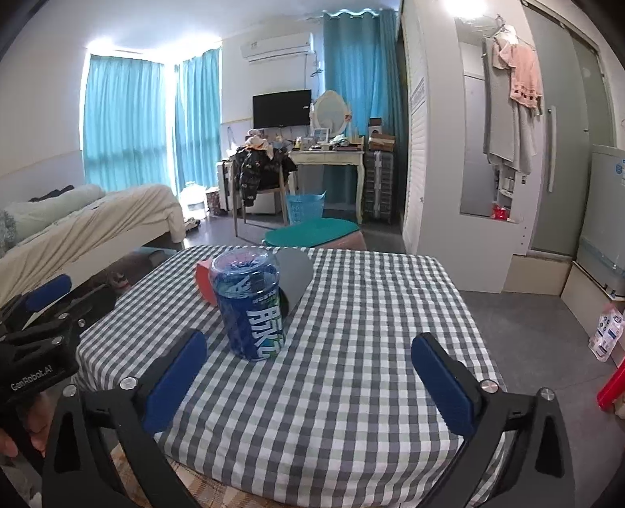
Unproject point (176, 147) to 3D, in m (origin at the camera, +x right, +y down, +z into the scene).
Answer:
(-2.122, -1.685, 3.165)

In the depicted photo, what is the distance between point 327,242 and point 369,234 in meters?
1.525

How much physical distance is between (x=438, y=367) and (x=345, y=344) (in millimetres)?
207

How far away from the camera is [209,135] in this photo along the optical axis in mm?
3053

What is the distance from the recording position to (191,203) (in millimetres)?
2743

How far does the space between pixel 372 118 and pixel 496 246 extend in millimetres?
1930

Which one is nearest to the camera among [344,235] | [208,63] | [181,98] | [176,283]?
[176,283]

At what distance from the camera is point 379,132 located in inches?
92.21

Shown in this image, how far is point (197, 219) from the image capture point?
2579 millimetres

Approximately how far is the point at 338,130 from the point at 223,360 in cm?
265.8

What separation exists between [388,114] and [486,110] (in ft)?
5.424

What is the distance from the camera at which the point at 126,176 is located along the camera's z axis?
2.490 metres

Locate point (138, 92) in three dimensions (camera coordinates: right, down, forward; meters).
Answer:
(-2.413, -2.287, 2.212)

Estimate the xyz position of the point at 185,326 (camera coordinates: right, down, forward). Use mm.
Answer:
(-175, 99, 297)

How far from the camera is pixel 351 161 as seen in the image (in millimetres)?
2230

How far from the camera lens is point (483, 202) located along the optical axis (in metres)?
1.043

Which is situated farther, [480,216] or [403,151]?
[403,151]

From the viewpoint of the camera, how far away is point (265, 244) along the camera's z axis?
28.82 inches

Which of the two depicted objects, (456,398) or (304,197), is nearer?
(456,398)

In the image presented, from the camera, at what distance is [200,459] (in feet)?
0.443

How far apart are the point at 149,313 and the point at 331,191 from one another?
262.4 centimetres

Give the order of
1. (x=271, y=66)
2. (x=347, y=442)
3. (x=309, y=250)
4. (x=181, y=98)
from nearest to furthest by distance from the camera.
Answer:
(x=347, y=442) < (x=309, y=250) < (x=271, y=66) < (x=181, y=98)
